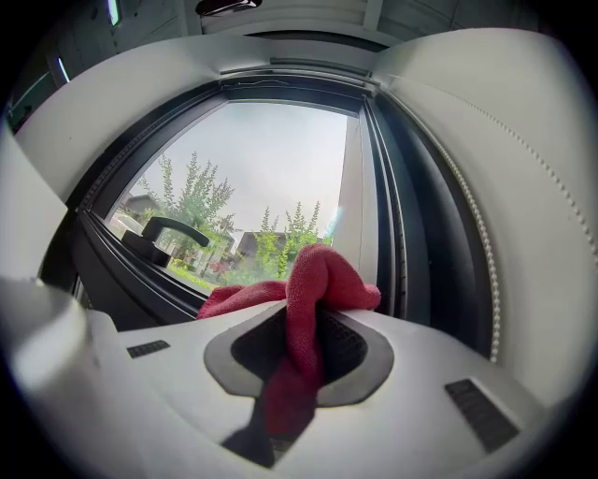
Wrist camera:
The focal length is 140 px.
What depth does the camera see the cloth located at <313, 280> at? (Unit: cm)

9.6 centimetres

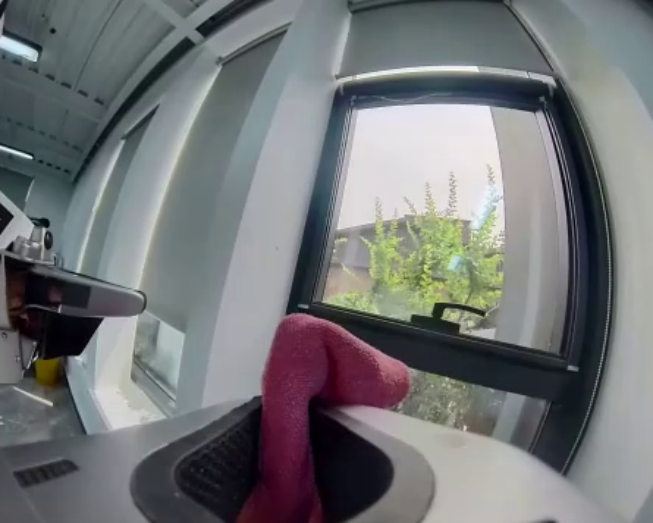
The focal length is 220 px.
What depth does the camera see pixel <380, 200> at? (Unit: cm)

72.7 centimetres

